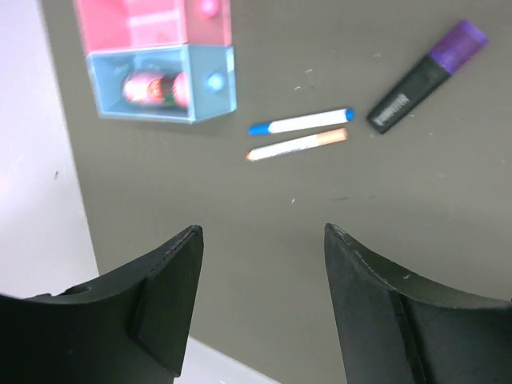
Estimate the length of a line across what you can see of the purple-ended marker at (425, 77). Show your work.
Physical size ≈ 2.5 cm
Opposite edges: (415, 66), (436, 88)
Apparent size = sqrt((436 - 415)^2 + (88 - 66)^2) = 30 px
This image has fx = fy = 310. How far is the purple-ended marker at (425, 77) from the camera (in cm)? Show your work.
Distance = focal length * physical size / apparent size = 310 * 2.5 / 30 = 25.8 cm
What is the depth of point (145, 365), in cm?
8.1
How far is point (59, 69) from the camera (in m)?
0.55
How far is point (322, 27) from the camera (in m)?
0.30
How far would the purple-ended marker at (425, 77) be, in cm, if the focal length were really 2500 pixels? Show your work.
Distance = focal length * physical size / apparent size = 2500 * 2.5 / 30 = 208.3 cm
